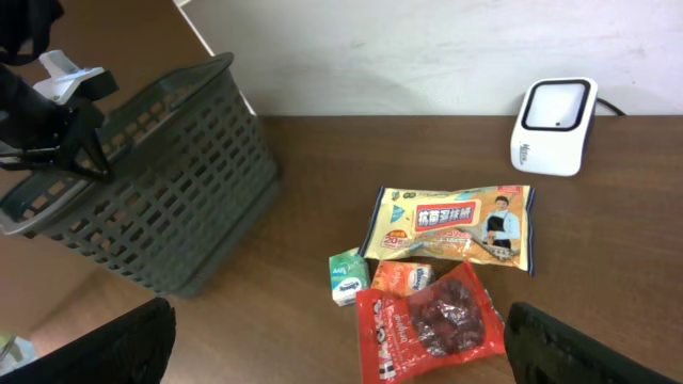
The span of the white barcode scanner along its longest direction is 0.14 m.
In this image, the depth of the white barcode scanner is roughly 0.48 m.
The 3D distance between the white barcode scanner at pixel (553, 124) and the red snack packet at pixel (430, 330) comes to 0.33 m.
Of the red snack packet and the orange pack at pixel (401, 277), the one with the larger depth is the orange pack.
